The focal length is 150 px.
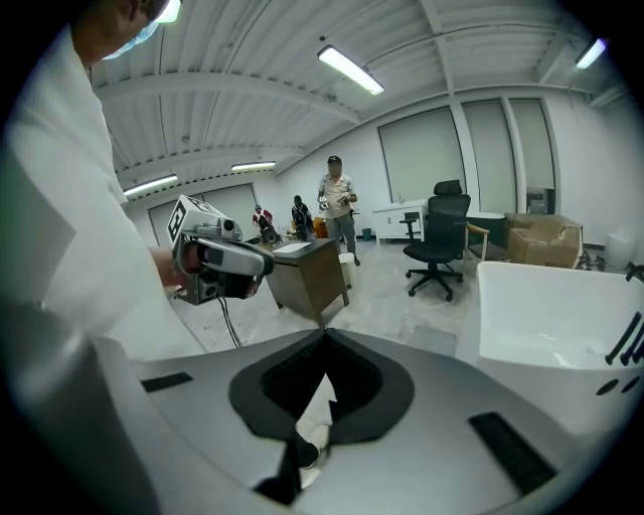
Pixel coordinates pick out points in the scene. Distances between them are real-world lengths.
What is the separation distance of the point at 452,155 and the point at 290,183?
455.5 cm

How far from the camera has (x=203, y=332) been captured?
1559 millimetres

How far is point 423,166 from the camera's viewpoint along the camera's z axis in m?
2.49

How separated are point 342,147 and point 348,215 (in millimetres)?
2343

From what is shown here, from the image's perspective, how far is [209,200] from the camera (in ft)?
13.16

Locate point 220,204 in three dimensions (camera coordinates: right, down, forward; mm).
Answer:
(-3402, -1672, 4264)

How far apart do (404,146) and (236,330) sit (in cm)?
422.7

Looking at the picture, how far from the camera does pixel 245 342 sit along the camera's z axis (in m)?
1.33

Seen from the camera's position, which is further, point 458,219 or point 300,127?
point 300,127

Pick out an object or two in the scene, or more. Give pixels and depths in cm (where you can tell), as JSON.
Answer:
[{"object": "black office chair", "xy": [441, 236], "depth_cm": 144.6}, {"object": "person", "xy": [337, 206], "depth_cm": 211.7}, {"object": "brown cabinet", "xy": [312, 274], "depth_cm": 121.2}, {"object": "ribbed white ceiling", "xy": [301, 95]}]

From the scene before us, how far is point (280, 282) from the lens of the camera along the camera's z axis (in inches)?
57.20

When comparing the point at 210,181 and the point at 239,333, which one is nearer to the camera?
the point at 239,333

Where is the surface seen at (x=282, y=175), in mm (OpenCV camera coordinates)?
(-1511, -2830, 4888)

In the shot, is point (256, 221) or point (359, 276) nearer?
point (359, 276)

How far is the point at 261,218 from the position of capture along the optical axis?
3.73 metres

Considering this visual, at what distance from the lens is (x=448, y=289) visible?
1.22m

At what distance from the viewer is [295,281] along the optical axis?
1.24 meters

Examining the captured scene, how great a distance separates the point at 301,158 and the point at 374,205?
8.759 feet
